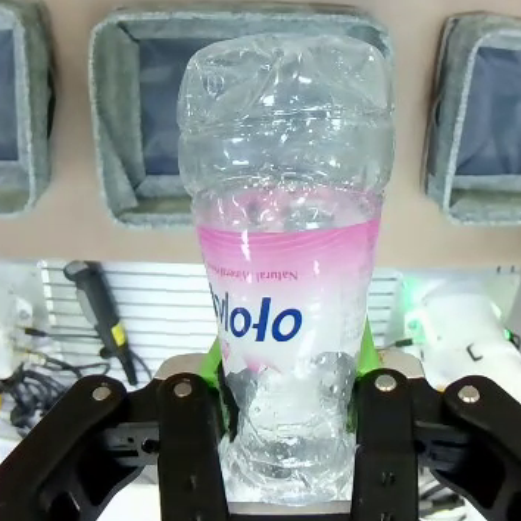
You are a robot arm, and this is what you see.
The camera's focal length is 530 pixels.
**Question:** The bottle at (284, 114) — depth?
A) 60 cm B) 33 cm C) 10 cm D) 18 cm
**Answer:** C) 10 cm

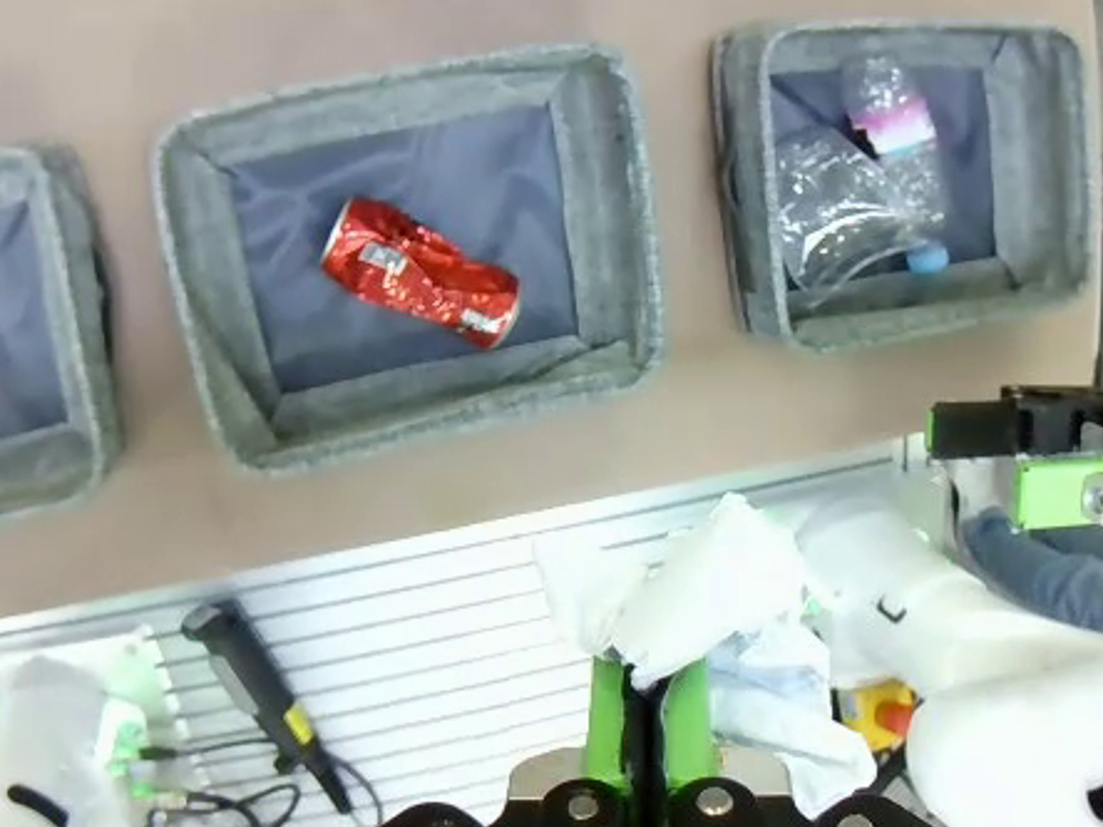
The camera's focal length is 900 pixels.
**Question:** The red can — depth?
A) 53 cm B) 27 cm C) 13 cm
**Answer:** A) 53 cm

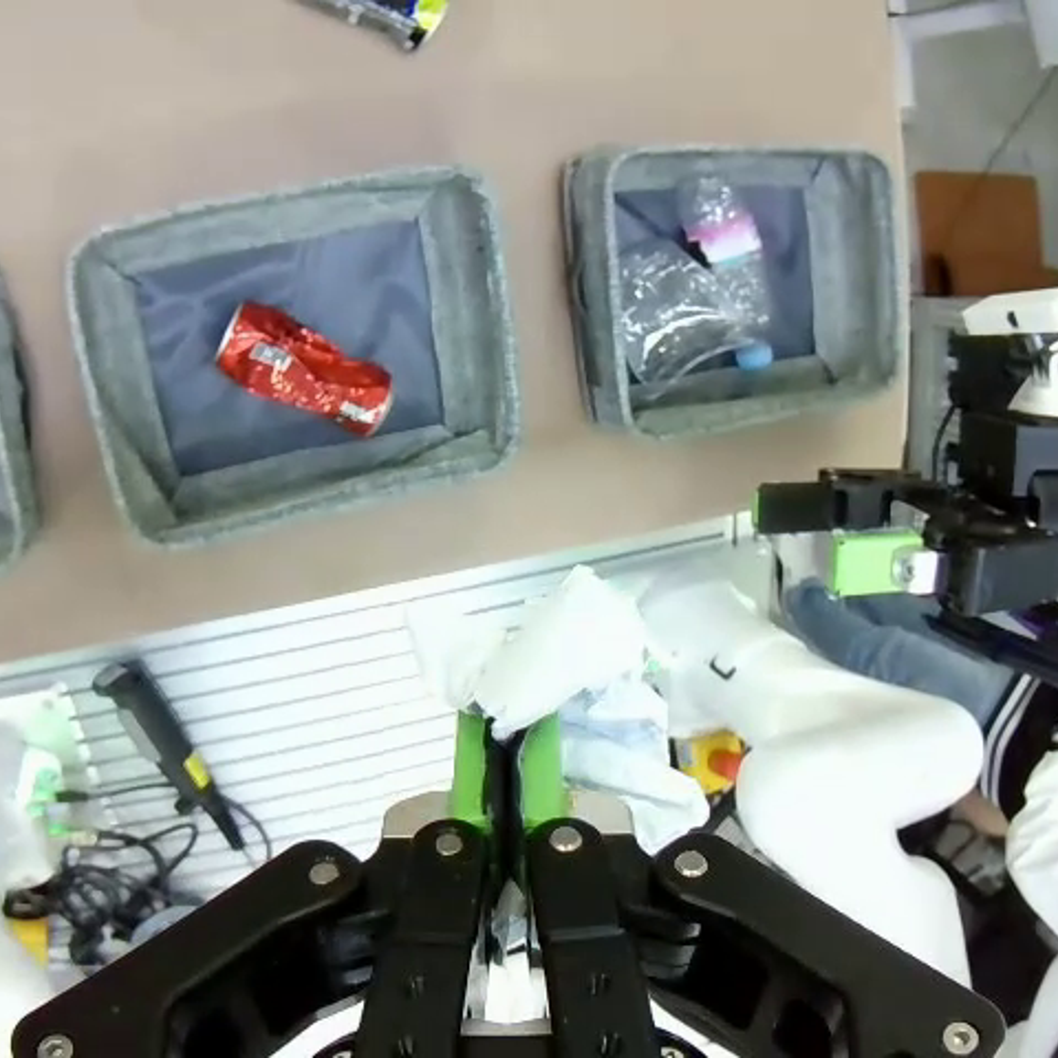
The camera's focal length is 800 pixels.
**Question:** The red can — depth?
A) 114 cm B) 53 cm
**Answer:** B) 53 cm

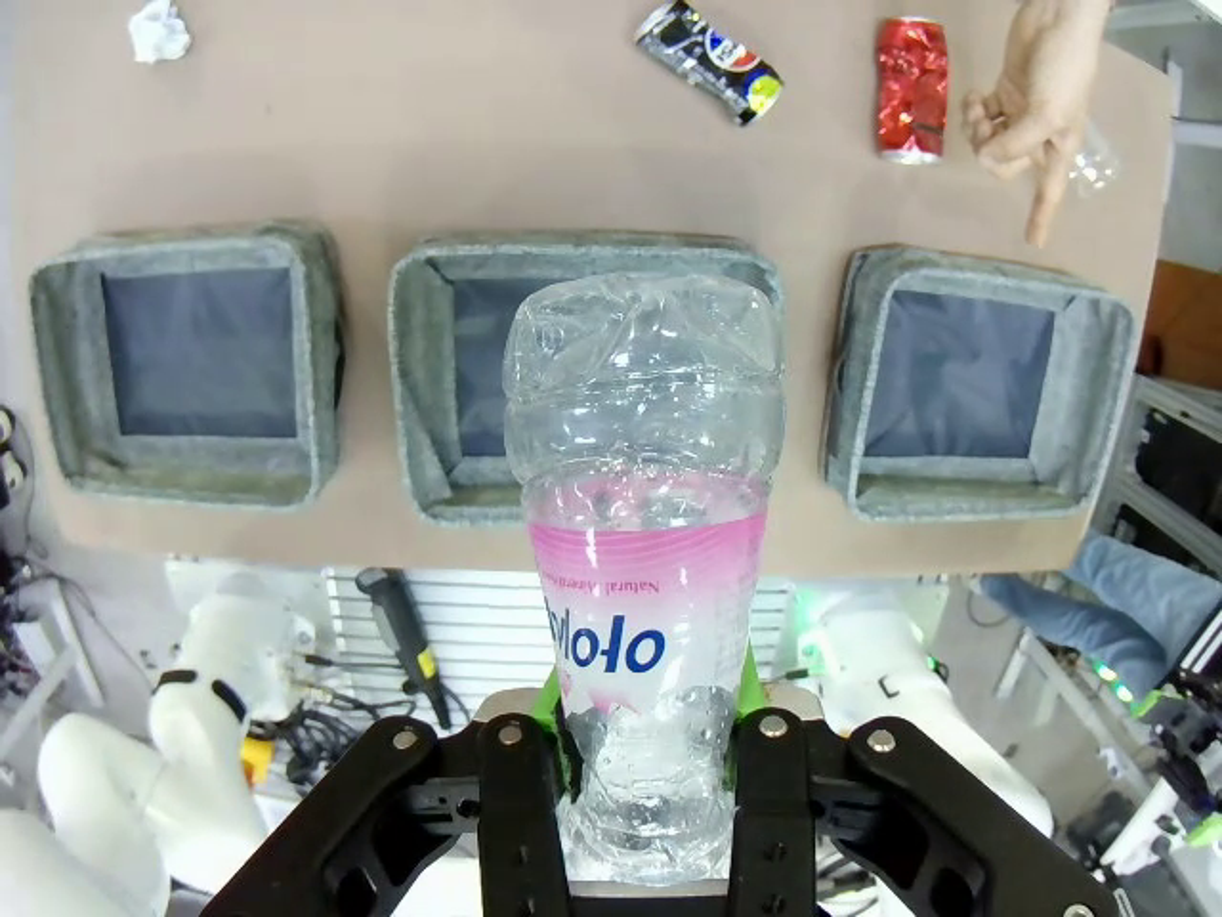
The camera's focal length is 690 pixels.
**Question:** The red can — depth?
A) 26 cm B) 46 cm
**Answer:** B) 46 cm

